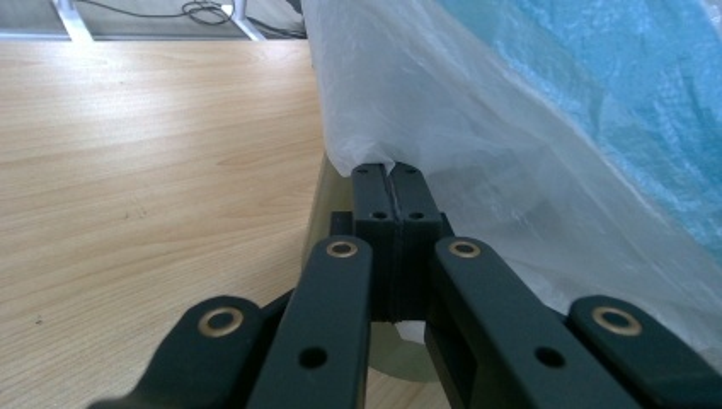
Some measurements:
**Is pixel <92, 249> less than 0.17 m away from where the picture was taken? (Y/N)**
N

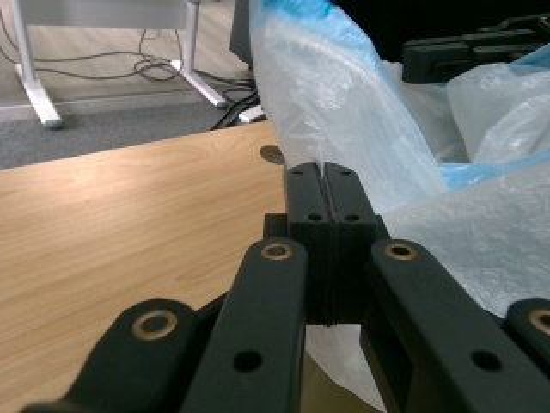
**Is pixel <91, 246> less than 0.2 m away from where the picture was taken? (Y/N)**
N

